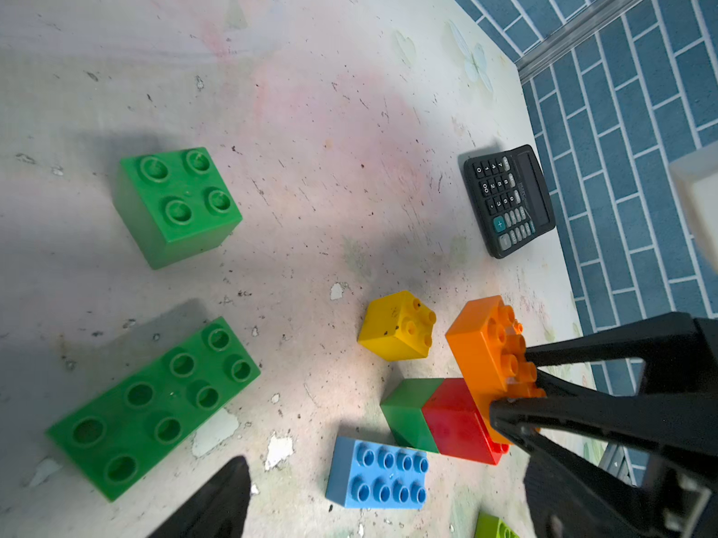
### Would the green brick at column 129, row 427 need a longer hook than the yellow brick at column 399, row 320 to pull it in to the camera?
no

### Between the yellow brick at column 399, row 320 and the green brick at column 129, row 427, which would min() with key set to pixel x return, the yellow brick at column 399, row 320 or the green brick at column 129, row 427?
the green brick

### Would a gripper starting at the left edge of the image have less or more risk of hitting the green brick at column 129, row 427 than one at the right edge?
more

